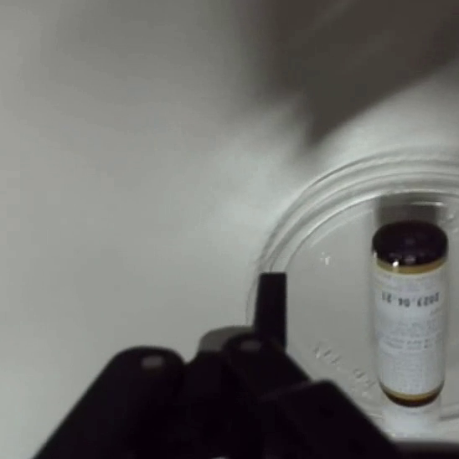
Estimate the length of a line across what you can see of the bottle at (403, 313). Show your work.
True span: about 2.6 cm
Edges: (373, 313), (447, 313)
Span in pixels = 447 - 373 = 74 px
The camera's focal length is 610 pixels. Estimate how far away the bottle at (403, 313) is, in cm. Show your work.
Depth = focal length * true span / span in pixels = 610 * 2.6 / 74 = 21.4 cm
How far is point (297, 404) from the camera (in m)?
0.096
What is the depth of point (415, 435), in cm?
25.9
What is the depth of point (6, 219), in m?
0.229
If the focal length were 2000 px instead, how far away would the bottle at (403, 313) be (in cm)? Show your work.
Depth = focal length * true span / span in pixels = 2000 * 2.6 / 74 = 70.3 cm
